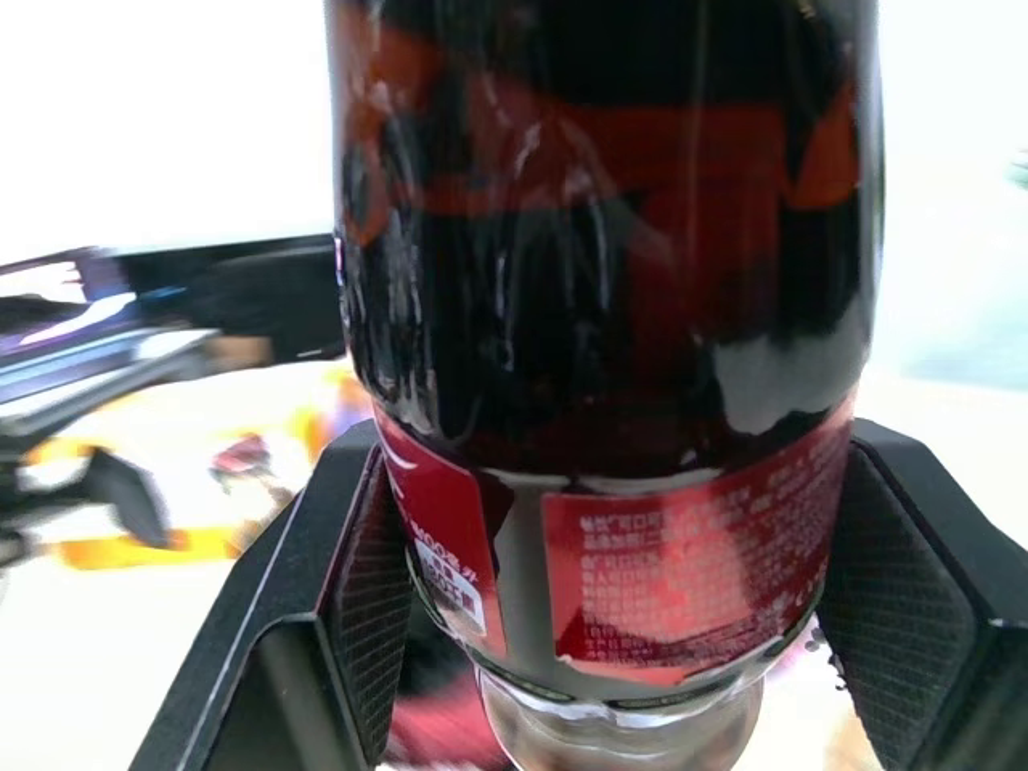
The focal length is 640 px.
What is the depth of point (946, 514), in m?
0.061
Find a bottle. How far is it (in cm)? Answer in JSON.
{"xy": [601, 506], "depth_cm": 5.2}
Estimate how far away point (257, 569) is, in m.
0.061
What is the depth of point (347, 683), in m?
0.062
